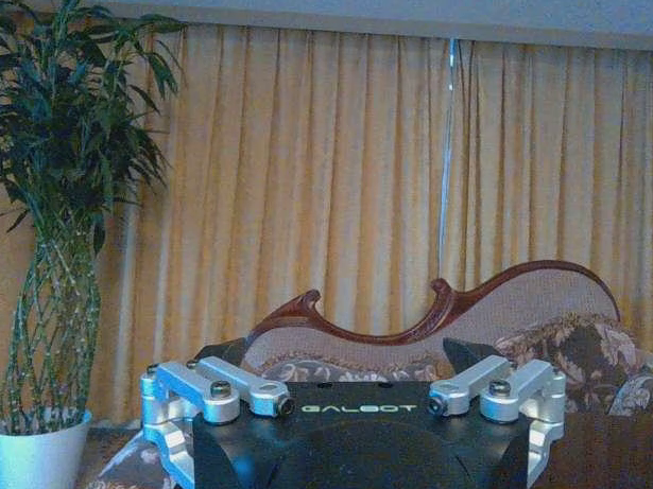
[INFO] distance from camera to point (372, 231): 234 centimetres
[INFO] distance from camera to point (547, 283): 179 centimetres
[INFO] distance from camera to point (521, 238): 239 centimetres
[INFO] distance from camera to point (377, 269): 233 centimetres
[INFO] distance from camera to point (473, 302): 183 centimetres
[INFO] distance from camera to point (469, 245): 236 centimetres
